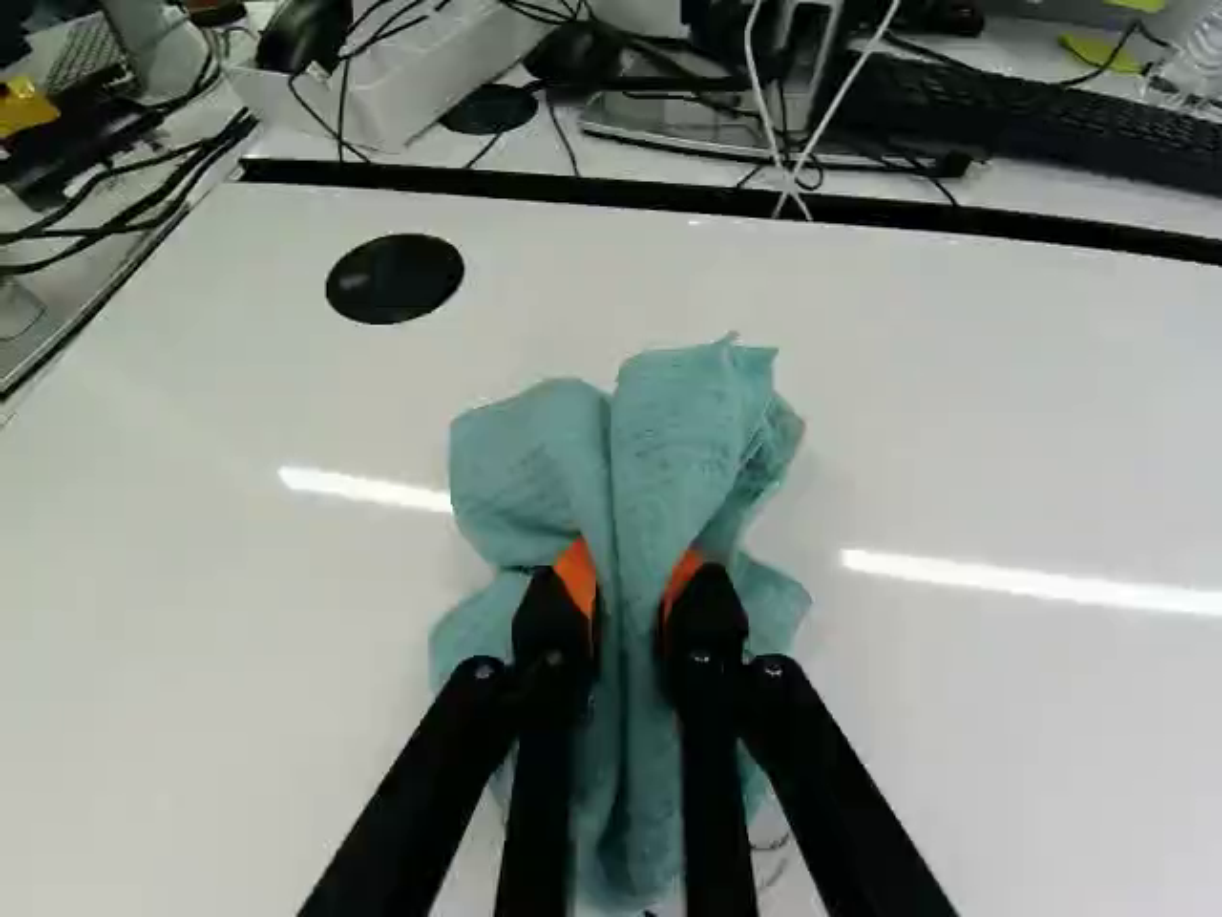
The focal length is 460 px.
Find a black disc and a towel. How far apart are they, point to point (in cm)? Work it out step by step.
Black disc: pixel (396, 277), depth ≈ 29.6 cm
Towel: pixel (655, 469), depth ≈ 16.5 cm
Offset in the image plane ≈ 20.5 cm
Depth offset = 29.6 − 16.5 = 13.1 cm
Distance = √(offset in the image plane² + depth offset²) = √(20.5² + 13.1²) = 24.3 cm
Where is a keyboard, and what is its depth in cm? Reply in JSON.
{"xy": [913, 104], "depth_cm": 34.2}
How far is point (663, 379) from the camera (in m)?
0.18
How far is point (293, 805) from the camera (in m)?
0.16
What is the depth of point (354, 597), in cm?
19.5
